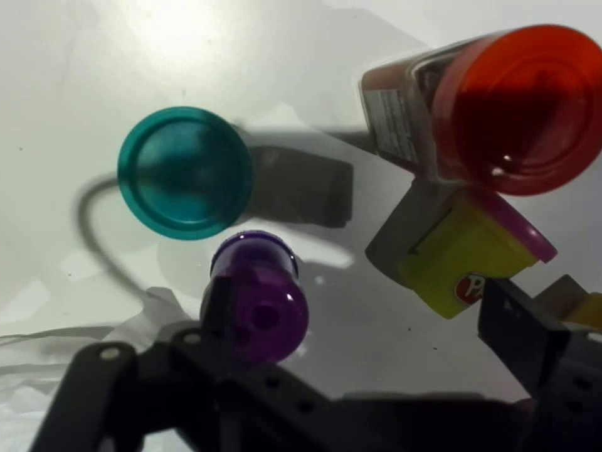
**Question:** Is the spot at pixel (298, 302) nearer the camera than the spot at pixel (295, 161), or is it the reverse?
**Answer:** spot at pixel (298, 302)

**Question:** If I drew a straight line from the spot at pixel (491, 299) to the spot at pixel (14, 273), how long would it be? In meters, please. Leave out the unit.
**Answer:** 0.225

**Question:** distance from camera to the spot at pixel (320, 324)? In meters, please. Leave out the unit.
**Answer:** 0.255

**Question:** Nearer to camera: the spot at pixel (491, 299), or the spot at pixel (14, 273)?
**Answer:** spot at pixel (491, 299)

**Question:** Distance between the spot at pixel (320, 324) and the spot at pixel (571, 388) please
In meters, please. Leave out the unit.
**Answer:** 0.169

**Question:** Is the spot at pixel (327, 76) farther from the camera than the spot at pixel (571, 388)? Yes or no?
**Answer:** yes

**Question:** how far is it the spot at pixel (295, 161) to the spot at pixel (298, 302)
In meters, please. Leave out the unit.
**Answer:** 0.077

